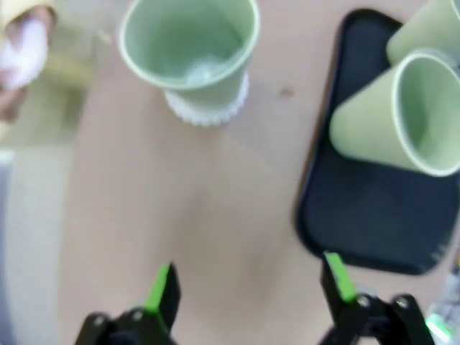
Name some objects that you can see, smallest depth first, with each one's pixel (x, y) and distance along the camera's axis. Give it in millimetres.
light green cup: [149, 26]; 163 mm
light green cup: [408, 118]; 213 mm
white round coaster: [190, 113]; 293 mm
black tray: [375, 216]; 296 mm

